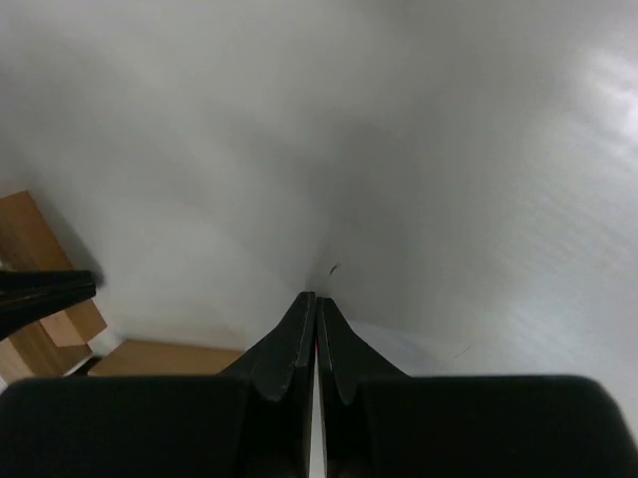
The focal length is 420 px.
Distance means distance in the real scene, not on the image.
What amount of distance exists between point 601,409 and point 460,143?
8.8cm

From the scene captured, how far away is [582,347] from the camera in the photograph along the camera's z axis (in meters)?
0.121

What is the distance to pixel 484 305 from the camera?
0.127 metres

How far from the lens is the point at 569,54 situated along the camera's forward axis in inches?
3.71

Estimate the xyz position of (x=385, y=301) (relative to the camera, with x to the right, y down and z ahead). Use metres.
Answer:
(0.022, 0.021, 0.139)

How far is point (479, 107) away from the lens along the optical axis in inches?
4.14

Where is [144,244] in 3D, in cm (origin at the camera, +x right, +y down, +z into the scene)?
(-7.2, 0.2, 17.1)

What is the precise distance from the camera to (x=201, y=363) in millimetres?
176

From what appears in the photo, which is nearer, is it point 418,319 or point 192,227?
point 418,319

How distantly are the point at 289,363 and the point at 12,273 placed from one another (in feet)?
0.437

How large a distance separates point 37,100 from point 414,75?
14.3 cm

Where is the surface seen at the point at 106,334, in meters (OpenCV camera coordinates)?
(-0.107, 0.048, 0.208)

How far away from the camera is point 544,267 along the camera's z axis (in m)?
0.115

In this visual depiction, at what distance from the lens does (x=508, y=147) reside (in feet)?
0.350

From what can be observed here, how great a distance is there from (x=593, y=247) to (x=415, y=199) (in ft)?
0.159

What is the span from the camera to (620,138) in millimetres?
97

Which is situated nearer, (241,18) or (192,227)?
(241,18)

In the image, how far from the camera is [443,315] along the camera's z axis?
0.133 m

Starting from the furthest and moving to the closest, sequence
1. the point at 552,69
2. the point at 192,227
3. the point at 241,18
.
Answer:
the point at 192,227 → the point at 241,18 → the point at 552,69

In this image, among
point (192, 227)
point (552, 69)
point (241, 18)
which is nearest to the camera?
point (552, 69)

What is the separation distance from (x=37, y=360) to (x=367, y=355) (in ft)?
0.637

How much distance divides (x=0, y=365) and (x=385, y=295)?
208mm
